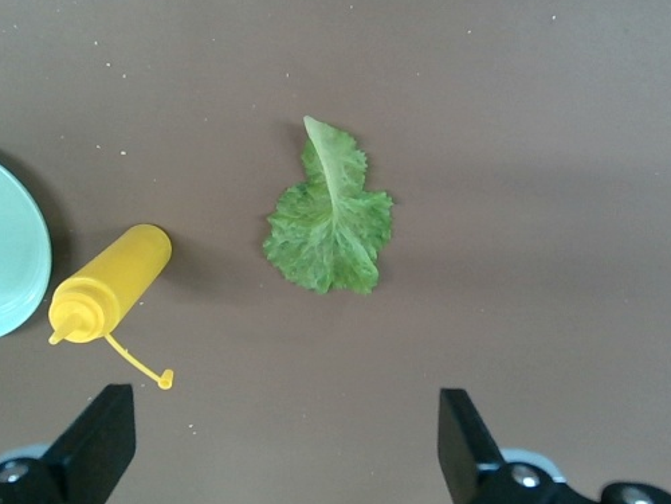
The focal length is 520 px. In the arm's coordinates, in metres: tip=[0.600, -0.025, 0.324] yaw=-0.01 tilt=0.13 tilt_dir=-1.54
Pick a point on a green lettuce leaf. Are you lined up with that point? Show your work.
Green lettuce leaf: pixel (329, 222)
Where the gripper would land: (308, 190)
Error right in the image ~ 0.018 m
Error up in the image ~ -0.027 m
Image right, in the arm's axes = (cos(yaw), sin(yaw)) = (cos(-0.01), sin(-0.01)) = (1.000, -0.010)
Image up, in the arm's axes = (-sin(yaw), cos(yaw)) = (0.010, 1.000)
Move = error right * image right + error up * image up = 0.018 * (1.000, -0.010) + (-0.027) * (0.010, 1.000) = (0.018, -0.027) m
Target = tip + move = (0.600, -0.025) + (0.018, -0.027) = (0.618, -0.052) m
Length of the move = sqrt(0.018**2 + (-0.027)**2) = 0.032 m
Lined up (within 0.02 m)? 0.032 >= 0.02, so no
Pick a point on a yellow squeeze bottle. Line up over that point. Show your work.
Yellow squeeze bottle: pixel (90, 303)
Where the gripper would land: (308, 190)
Error right in the image ~ -0.146 m
Error up in the image ~ -0.046 m
Image right, in the arm's axes = (cos(yaw), sin(yaw)) = (cos(-0.01), sin(-0.01)) = (1.000, -0.010)
Image up, in the arm's axes = (-sin(yaw), cos(yaw)) = (0.010, 1.000)
Move = error right * image right + error up * image up = -0.146 * (1.000, -0.010) + (-0.046) * (0.010, 1.000) = (-0.146, -0.045) m
Target = tip + move = (0.600, -0.025) + (-0.146, -0.045) = (0.454, -0.070) m
Length of the move = sqrt((-0.146)**2 + (-0.045)**2) = 0.153 m
Lined up before moving (within 0.02 m)? 0.153 >= 0.02, so no
